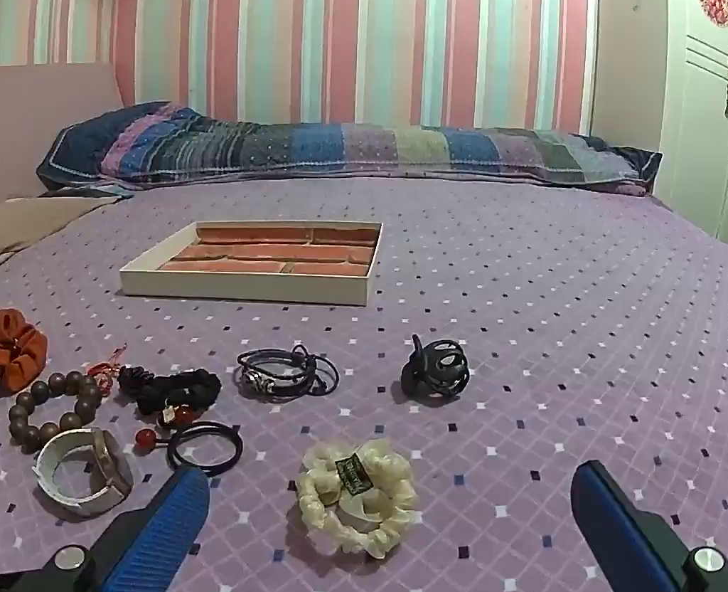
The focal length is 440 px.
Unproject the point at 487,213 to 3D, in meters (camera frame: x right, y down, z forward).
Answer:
(0.266, -0.185, 0.926)

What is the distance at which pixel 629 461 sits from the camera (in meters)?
0.267

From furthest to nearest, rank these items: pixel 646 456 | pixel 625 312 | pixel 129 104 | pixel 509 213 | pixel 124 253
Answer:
pixel 129 104, pixel 509 213, pixel 124 253, pixel 625 312, pixel 646 456

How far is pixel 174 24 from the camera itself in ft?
5.453

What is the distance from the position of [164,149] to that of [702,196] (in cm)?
202.8

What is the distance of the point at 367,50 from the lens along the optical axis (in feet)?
5.754

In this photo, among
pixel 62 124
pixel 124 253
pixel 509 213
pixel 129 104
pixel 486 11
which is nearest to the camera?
pixel 124 253

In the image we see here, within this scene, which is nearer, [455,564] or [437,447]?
[455,564]

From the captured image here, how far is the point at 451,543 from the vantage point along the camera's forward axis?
22.5cm

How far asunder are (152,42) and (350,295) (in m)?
1.996

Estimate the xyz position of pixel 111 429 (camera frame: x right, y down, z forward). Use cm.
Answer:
(-20.2, 9.9, 29.5)

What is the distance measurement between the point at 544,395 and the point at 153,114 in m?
1.835

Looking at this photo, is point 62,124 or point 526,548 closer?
point 526,548

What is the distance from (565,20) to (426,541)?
2231 millimetres

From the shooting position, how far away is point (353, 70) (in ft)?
5.875

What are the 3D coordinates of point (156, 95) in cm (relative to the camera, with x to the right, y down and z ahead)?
(-100.5, -99.0, 180.6)

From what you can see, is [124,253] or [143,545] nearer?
[143,545]

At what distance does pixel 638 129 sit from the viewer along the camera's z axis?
56.45 inches

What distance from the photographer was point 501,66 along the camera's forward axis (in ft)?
5.779

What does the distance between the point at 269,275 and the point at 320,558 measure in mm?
342

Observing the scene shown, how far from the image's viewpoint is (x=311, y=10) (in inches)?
65.70

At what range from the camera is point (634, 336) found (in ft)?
1.467

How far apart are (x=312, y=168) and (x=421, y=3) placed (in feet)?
3.501
